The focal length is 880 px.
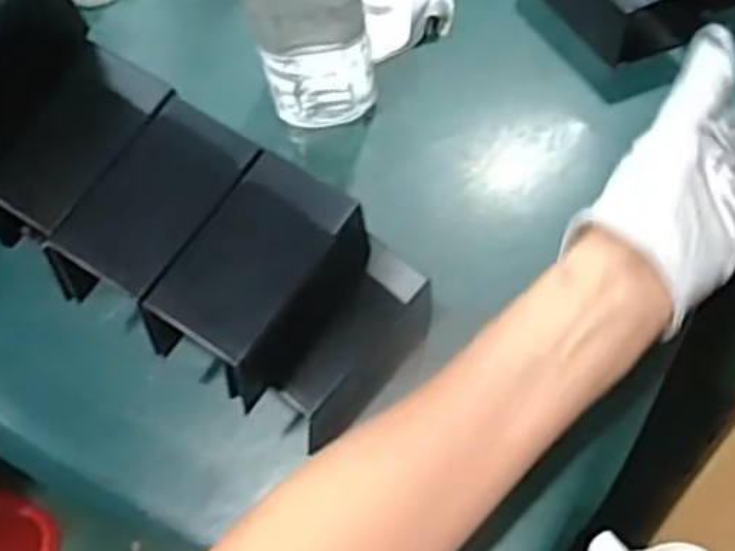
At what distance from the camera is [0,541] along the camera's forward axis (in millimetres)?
1124

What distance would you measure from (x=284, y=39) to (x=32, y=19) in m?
0.12

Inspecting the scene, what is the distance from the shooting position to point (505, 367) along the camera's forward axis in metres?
0.39

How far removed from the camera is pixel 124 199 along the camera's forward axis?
1.381ft

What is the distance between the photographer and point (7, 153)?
43.4cm

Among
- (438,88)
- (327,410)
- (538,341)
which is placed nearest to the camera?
(538,341)

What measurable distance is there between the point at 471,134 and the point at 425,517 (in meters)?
0.27

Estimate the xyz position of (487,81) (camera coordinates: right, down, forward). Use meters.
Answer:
(0.078, -0.125, 0.565)

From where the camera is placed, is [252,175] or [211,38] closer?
[252,175]

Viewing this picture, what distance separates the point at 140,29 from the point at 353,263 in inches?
10.80

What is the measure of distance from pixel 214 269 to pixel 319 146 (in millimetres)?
164

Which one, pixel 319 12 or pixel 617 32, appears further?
pixel 617 32

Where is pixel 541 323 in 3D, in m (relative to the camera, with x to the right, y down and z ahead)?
(0.078, 0.022, 0.391)

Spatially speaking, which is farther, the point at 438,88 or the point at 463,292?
the point at 438,88

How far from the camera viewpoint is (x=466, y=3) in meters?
0.58

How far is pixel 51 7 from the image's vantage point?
42.3 cm

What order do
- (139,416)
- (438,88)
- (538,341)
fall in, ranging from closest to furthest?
(538,341) → (139,416) → (438,88)

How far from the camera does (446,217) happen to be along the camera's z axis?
53.4cm

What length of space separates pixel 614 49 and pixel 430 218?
157 mm

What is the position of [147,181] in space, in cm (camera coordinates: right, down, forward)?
(-10.3, -4.5, 42.3)

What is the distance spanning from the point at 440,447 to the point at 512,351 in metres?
0.05

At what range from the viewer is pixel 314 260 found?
40.4 centimetres

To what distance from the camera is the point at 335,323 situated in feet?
1.48
